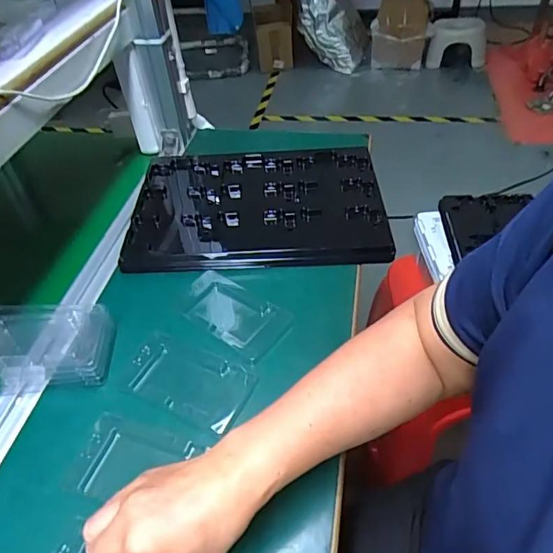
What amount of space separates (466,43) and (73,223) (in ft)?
6.67

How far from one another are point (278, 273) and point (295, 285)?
0.083 ft

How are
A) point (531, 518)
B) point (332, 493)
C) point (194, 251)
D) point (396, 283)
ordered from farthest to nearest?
point (396, 283) > point (194, 251) > point (332, 493) > point (531, 518)

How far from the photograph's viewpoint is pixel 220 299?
1.769ft

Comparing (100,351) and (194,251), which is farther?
(194,251)

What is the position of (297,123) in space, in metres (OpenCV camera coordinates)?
(0.100, -0.731, 2.278)

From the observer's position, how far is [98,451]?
42.0 centimetres

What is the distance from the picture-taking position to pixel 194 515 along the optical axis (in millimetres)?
309

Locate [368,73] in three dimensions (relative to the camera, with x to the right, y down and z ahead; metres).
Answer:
(0.447, -0.987, 2.333)

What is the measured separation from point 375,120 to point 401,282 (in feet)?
4.54

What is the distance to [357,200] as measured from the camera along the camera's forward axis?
0.64 m

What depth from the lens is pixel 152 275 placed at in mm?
583

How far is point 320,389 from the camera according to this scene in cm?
37.4

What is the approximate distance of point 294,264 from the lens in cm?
57.7

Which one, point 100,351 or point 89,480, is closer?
point 89,480

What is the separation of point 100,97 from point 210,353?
50.3 centimetres

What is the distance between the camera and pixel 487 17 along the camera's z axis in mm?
2287

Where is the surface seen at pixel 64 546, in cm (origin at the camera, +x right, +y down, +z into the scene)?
(-16.1, 20.5, 36.4)

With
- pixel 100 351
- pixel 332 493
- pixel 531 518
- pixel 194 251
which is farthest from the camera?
pixel 194 251

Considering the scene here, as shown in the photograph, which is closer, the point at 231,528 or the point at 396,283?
the point at 231,528

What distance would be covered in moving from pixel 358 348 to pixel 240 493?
0.15 m

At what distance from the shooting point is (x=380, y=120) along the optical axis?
7.030 feet

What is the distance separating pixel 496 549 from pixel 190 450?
0.26 m
